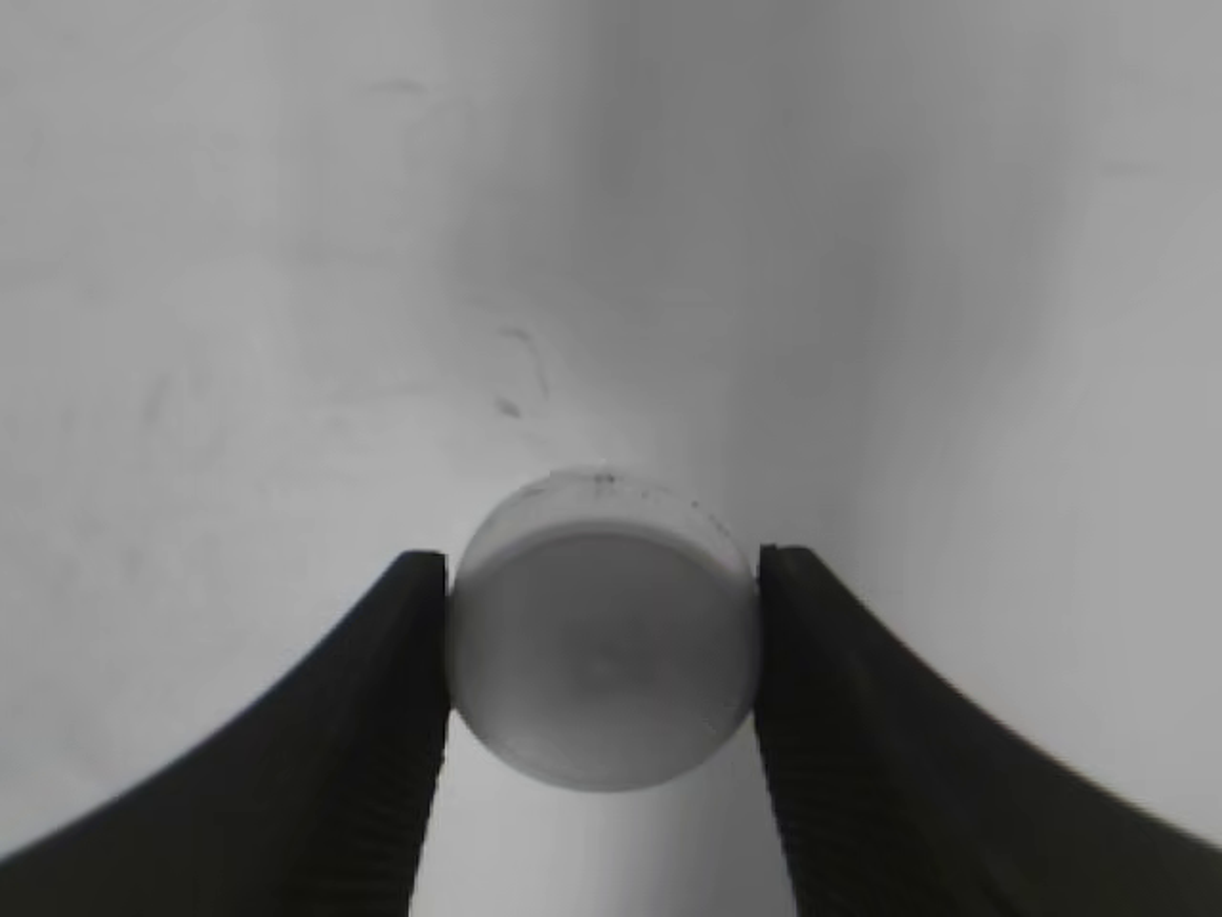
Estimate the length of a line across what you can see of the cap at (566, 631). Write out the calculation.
Physical size ≈ 3.7 cm
Endpoints: (447, 631), (758, 631)
Size in the image = 758 - 447 = 311 px
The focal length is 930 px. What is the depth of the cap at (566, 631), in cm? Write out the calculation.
Distance = focal length * physical size / size in the image = 930 * 3.7 / 311 = 11.1 cm
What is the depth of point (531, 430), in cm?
18.0
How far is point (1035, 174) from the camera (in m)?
0.17
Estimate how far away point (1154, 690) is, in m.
0.19
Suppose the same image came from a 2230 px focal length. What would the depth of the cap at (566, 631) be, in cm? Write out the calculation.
Distance = focal length * physical size / size in the image = 2230 * 3.7 / 311 = 26.5 cm
